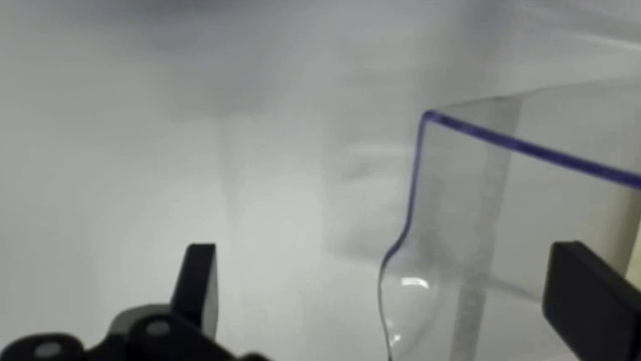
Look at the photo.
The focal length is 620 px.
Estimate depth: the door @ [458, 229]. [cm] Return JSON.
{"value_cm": 22.2}
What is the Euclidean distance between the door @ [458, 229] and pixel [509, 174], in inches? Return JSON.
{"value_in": 1.0}
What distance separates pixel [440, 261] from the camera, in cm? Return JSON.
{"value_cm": 22.8}
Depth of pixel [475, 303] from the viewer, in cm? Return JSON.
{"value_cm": 23.7}
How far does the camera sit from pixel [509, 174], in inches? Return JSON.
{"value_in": 8.4}
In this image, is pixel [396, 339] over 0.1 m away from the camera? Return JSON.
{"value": true}
